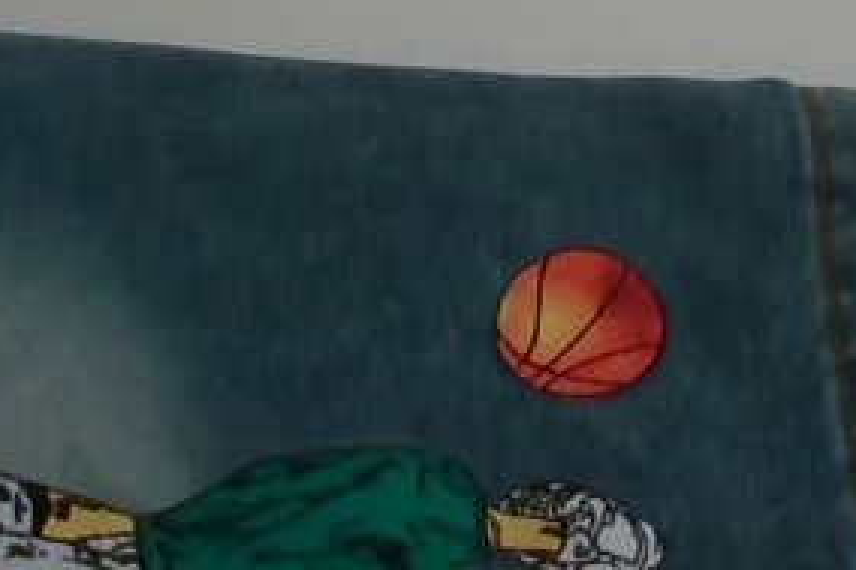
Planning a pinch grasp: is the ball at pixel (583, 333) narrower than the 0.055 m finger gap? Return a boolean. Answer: true
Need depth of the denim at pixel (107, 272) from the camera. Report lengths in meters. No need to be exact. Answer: 0.29 m
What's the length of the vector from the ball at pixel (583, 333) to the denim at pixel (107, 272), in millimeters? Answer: 77 mm
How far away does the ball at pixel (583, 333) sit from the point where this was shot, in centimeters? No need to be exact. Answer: 29 cm
